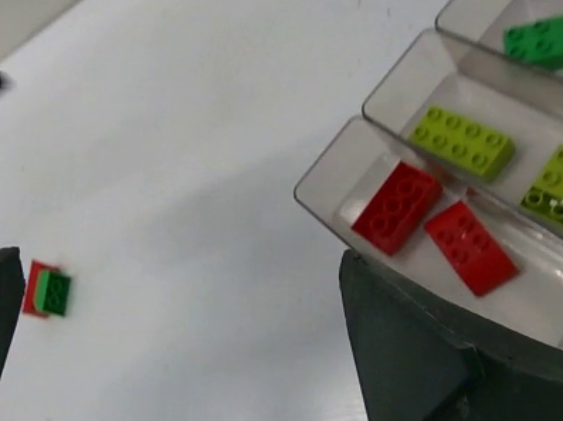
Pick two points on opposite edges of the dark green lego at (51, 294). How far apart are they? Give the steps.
True span ~ 4.5 cm
Opposite edges: (49, 312), (55, 271)
Span in the image = sqrt((55 - 49)**2 + (312 - 271)**2) = 41 px
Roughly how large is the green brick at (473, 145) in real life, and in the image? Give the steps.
True span ~ 6.6 cm
Opposite edges: (421, 119), (506, 163)
Span in the image = sqrt((506 - 421)**2 + (163 - 119)**2) = 96 px
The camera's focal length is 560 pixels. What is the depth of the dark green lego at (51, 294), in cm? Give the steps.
Distance from the camera = focal length * true span / span in the image = 560 * 4.5 / 41 = 61.5 cm
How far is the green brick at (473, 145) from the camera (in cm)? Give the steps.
Distance from the camera = focal length * true span / span in the image = 560 * 6.6 / 96 = 38.5 cm
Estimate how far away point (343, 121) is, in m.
0.48
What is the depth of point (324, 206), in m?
0.45
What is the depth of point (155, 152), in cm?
62.7
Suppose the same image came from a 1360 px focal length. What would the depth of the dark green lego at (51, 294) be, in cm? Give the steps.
Distance from the camera = focal length * true span / span in the image = 1360 * 4.5 / 41 = 149.3 cm
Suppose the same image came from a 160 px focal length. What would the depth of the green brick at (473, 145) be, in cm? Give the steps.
Distance from the camera = focal length * true span / span in the image = 160 * 6.6 / 96 = 11.0 cm
